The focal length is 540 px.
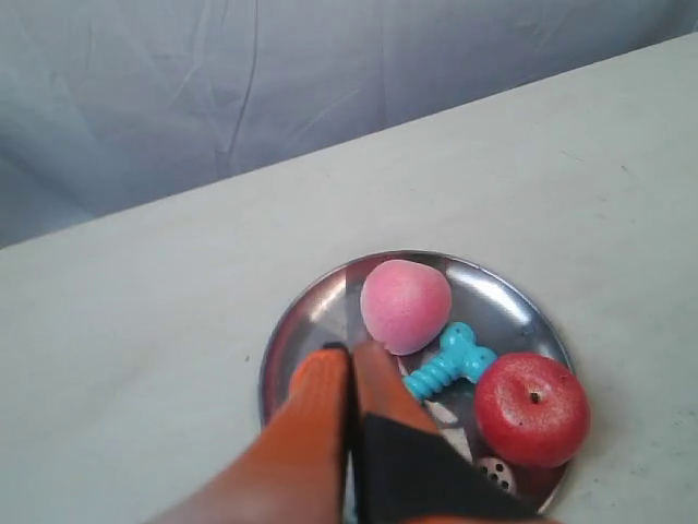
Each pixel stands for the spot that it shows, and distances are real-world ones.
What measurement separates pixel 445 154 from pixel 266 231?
24.0 cm

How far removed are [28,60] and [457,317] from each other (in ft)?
1.824

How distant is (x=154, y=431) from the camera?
459 mm

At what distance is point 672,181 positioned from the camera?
23.91 inches

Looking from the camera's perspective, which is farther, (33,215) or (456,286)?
(33,215)

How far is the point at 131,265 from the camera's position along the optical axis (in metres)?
0.577

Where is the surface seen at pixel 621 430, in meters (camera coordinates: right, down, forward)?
(0.220, 0.155, 0.436)

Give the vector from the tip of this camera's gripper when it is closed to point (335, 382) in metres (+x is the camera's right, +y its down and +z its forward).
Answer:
(-0.004, -0.006, -0.024)

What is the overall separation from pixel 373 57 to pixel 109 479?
61.7 cm

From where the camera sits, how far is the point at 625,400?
0.451m

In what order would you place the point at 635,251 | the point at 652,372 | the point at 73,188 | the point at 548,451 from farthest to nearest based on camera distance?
the point at 73,188, the point at 635,251, the point at 652,372, the point at 548,451

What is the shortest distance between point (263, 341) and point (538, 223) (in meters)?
0.315

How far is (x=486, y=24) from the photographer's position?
80.8cm

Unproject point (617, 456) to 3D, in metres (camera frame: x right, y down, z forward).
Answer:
(0.211, 0.171, 0.423)

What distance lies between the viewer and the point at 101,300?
550 millimetres

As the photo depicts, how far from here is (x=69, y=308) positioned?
0.547 metres

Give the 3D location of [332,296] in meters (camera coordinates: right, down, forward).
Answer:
(-0.015, 0.057, 0.520)

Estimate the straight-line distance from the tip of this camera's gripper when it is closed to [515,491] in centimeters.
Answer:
33.9

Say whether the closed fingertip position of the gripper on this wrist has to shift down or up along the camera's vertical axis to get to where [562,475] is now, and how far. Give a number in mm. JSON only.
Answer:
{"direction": "down", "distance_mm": 145}

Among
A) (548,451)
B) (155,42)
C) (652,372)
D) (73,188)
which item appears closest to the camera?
(548,451)

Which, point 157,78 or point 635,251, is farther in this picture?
point 157,78

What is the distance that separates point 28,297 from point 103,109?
0.264 meters

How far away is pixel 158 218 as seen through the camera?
0.620 metres

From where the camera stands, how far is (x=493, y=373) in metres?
0.402

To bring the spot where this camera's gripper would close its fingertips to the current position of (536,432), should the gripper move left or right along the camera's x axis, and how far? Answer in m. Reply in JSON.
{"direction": "right", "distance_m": 0.128}

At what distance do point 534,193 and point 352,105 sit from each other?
1.120ft

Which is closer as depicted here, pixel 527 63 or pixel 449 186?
pixel 449 186
